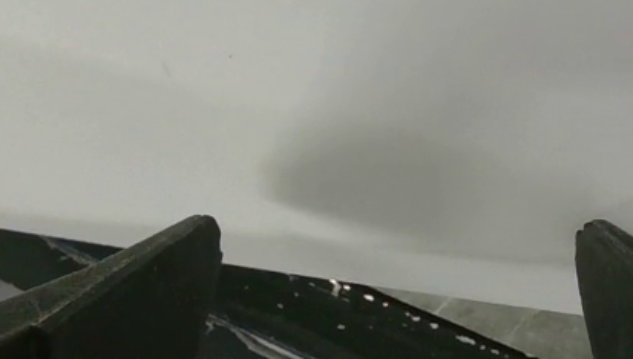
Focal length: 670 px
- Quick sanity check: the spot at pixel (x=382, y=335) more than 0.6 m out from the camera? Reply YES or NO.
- NO.
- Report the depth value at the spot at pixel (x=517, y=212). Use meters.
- 0.154 m.
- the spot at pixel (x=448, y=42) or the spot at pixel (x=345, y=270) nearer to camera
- The spot at pixel (x=448, y=42).
